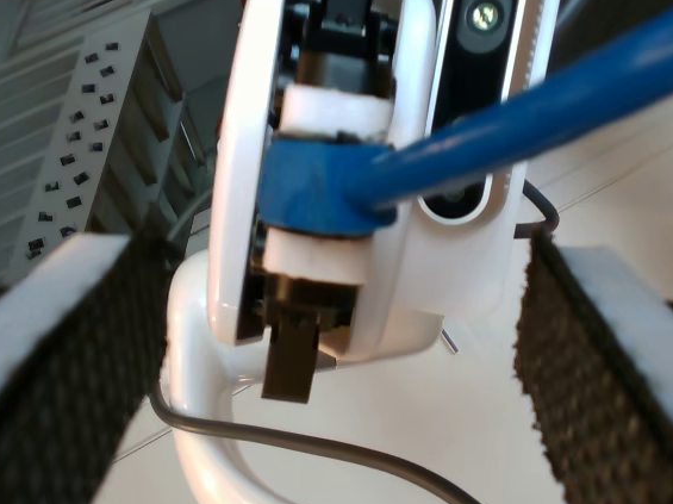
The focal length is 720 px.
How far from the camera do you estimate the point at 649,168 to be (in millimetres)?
1673

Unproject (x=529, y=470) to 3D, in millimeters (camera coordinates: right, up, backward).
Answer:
(366, -413, -1369)

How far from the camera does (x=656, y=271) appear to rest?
5.132ft

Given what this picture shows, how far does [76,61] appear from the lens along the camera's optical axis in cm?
349.1

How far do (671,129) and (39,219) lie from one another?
252.4 cm

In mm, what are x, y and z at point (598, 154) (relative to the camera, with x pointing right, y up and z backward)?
(613, 229, -1691)

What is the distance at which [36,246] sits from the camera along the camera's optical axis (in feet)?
10.23

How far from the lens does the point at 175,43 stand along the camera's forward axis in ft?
12.75

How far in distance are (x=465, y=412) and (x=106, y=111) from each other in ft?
8.35

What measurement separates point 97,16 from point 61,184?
35.64 inches

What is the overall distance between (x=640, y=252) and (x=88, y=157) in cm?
249.7

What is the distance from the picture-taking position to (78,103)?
133.56 inches

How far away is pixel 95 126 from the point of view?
3.35 meters

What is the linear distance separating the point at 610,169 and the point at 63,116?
8.370ft

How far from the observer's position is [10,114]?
131.88 inches

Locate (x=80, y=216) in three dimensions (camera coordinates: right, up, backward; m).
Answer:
(-1.102, 0.154, -3.183)

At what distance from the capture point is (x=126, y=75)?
344.7 cm

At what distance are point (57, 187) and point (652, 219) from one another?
8.279ft
